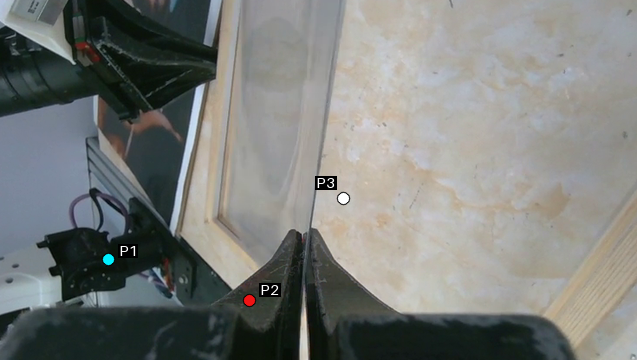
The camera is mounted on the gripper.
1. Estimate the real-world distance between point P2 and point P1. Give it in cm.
The vector from point P2 to point P1 has a length of 49.1 cm.
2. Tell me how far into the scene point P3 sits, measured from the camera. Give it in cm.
Point P3 appears at a camera distance of 30.6 cm.
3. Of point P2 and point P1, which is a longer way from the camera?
Of point P2 and point P1, the one with the larger depth is point P1.
